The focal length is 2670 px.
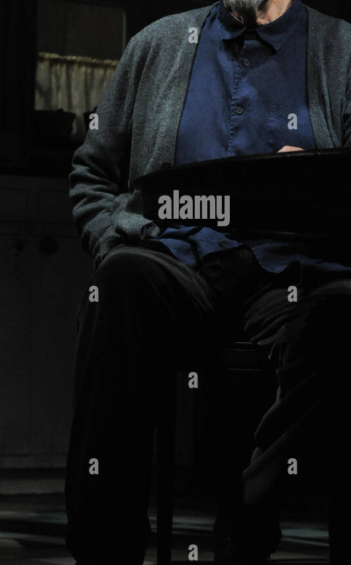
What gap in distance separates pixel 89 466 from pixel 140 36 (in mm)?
1274

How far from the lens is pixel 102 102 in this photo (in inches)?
186

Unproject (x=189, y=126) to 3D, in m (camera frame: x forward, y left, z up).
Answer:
(4.53, -0.02, 0.26)

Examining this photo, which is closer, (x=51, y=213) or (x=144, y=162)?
(x=144, y=162)

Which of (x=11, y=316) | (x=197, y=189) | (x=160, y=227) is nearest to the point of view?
(x=197, y=189)

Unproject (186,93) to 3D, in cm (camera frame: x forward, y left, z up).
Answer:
(460, -2, 33)

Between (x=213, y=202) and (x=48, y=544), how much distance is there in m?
2.06

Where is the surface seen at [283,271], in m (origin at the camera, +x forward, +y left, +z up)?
(4.25, -0.17, 0.02)

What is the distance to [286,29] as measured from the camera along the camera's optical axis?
4719mm

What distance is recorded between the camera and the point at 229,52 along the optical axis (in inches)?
186

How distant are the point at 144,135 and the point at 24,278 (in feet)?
13.3

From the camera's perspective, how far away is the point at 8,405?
335 inches

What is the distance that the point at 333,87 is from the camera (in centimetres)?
450

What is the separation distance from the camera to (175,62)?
4690mm

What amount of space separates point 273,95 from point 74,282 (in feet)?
13.9

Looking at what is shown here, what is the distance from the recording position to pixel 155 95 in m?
4.63

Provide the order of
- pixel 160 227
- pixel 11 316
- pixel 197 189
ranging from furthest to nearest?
1. pixel 11 316
2. pixel 160 227
3. pixel 197 189

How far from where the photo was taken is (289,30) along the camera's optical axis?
4.73 meters

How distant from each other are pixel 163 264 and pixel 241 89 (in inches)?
26.5

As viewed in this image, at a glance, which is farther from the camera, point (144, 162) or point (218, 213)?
point (144, 162)

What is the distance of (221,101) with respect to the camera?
460 centimetres

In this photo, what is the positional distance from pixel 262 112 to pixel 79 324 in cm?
49

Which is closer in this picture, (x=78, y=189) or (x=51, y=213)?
(x=78, y=189)
